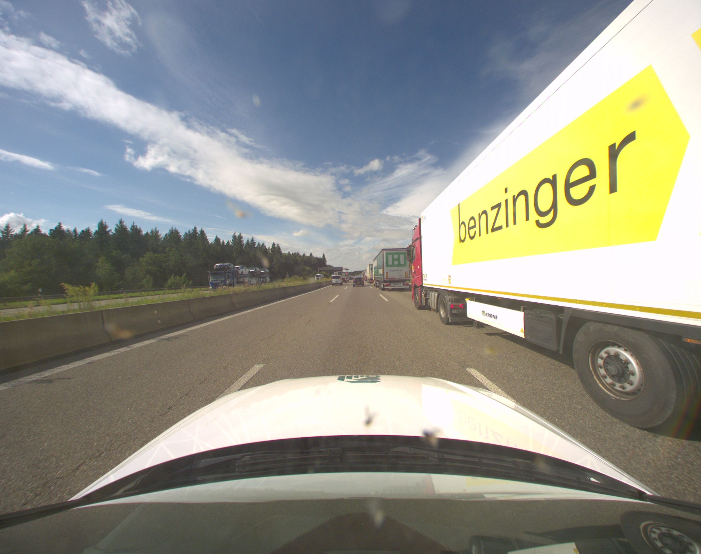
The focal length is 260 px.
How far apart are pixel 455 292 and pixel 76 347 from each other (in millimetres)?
9614

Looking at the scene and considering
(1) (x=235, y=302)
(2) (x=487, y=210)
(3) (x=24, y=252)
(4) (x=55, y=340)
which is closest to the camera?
(2) (x=487, y=210)

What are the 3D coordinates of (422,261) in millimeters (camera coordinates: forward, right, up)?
(10926, 2772, 572)

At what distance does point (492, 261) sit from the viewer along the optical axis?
198 inches

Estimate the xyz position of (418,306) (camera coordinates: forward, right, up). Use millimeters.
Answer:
(11542, 2794, -1335)

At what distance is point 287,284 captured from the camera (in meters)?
26.6

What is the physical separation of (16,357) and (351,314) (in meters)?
8.46

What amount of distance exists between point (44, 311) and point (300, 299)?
45.2 feet

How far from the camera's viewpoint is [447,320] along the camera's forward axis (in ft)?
25.8

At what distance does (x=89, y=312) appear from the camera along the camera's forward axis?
6579mm

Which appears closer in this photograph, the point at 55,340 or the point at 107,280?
the point at 55,340

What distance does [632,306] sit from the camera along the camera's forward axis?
2470 millimetres

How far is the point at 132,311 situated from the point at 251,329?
3.51 meters

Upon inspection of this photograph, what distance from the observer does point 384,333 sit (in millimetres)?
7038

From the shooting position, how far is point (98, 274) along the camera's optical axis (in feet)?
240

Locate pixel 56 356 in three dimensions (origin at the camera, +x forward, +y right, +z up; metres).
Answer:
(5.62, -6.40, -1.71)

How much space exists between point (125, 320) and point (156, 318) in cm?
108

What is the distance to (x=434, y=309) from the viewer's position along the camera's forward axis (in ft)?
31.7

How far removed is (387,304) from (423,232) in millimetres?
5136

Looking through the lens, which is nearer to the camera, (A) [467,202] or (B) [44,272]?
(A) [467,202]

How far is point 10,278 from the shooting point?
160 ft

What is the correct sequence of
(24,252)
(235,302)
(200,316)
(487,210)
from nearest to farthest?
1. (487,210)
2. (200,316)
3. (235,302)
4. (24,252)

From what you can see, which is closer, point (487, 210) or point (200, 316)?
point (487, 210)
